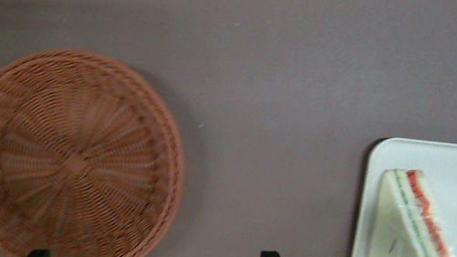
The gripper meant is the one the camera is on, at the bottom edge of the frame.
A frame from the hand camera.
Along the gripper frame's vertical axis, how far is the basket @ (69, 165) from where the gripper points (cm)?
down by 3.1 centimetres

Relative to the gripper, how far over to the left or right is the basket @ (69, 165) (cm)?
left by 14.3 centimetres

